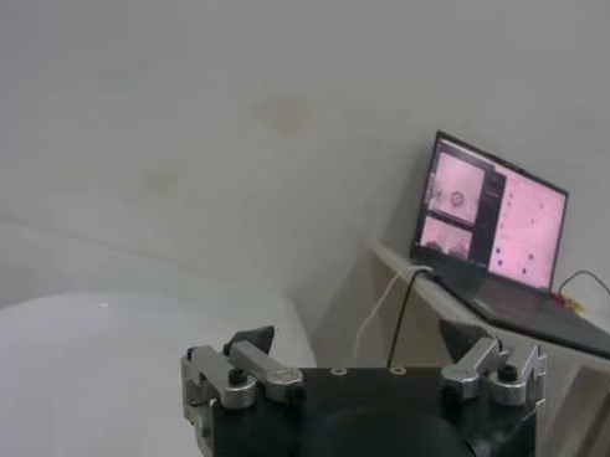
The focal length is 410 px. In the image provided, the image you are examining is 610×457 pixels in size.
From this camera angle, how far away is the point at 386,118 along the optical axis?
79.1 cm

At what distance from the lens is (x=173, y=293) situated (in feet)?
2.11

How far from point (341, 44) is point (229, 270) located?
0.46 meters

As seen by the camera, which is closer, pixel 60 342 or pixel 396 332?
pixel 60 342

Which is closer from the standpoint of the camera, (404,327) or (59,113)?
(404,327)

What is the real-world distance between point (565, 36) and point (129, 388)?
1010 millimetres

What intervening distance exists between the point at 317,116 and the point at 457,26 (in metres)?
0.33

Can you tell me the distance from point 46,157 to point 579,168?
1065 millimetres

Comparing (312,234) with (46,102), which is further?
(312,234)

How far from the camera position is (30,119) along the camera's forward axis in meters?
0.67

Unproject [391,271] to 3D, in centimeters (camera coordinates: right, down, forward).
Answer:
(15.2, 7.5, 70.3)

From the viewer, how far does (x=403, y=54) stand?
30.32 inches

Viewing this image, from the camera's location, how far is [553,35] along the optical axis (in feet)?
2.70

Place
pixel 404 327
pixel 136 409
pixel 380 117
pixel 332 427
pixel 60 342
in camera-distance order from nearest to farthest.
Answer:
pixel 332 427, pixel 136 409, pixel 60 342, pixel 404 327, pixel 380 117

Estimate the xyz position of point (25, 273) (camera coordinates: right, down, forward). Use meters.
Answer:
(-0.354, 0.058, 0.548)

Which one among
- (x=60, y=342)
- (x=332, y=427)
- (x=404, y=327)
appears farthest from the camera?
(x=404, y=327)

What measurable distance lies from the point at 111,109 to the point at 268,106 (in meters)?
0.26

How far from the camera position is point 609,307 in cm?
99.5

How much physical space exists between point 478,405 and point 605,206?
1.05m

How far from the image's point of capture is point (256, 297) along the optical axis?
74.9 centimetres

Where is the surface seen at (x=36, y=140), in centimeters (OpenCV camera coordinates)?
(-41.6, -13.6, 67.2)

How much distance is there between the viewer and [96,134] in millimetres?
688

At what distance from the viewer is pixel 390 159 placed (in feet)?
2.67
